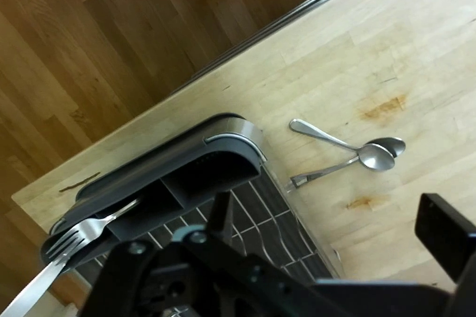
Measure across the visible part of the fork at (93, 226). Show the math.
Physical size: about 12.7 cm
Opposite edges: (46, 254), (139, 200)
Size in pixels = sqrt((139 - 46)^2 + (254 - 200)^2) = 108 px
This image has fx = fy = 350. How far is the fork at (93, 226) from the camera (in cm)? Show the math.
Distance from the camera = focal length * physical size / size in pixels = 350 * 12.7 / 108 = 41.2 cm
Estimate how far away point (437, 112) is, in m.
0.498
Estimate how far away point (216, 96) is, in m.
0.494
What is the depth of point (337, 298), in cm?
8.9
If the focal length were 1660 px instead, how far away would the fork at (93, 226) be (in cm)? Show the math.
Distance from the camera = focal length * physical size / size in pixels = 1660 * 12.7 / 108 = 195.2 cm
